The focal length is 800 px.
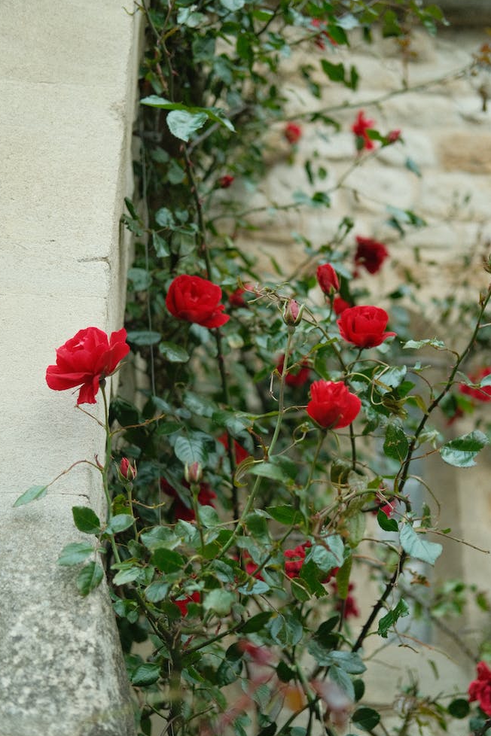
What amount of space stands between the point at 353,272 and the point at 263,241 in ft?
1.86

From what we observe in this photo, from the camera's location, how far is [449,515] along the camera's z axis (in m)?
2.47

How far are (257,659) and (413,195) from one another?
2035 mm

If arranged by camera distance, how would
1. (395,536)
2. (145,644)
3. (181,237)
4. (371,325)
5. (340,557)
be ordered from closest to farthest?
(340,557), (371,325), (181,237), (145,644), (395,536)

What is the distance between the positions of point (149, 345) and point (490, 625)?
1382 millimetres

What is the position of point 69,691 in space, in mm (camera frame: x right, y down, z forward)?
(-179, 330, 812)

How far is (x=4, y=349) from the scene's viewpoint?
1066 mm

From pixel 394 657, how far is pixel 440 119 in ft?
5.93

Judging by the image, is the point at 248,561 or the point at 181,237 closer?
the point at 248,561

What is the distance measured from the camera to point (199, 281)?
50.1 inches

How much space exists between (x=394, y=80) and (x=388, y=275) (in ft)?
2.40

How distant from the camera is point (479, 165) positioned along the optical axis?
278 centimetres

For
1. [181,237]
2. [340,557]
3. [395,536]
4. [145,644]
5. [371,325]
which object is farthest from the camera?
[395,536]

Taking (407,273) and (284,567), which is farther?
(407,273)

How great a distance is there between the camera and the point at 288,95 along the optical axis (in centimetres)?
267

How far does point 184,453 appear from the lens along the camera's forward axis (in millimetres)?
1295

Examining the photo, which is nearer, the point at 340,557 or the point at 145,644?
the point at 340,557

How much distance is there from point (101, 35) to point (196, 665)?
38.6 inches

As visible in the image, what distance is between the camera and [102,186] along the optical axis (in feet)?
3.80

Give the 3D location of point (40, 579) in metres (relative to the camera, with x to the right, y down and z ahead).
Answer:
(-0.23, 0.24, 0.90)

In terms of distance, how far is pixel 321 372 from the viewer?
1319 mm

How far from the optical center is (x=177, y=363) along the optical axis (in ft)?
5.09

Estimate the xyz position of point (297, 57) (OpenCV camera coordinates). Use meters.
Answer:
(0.17, -1.04, 2.70)
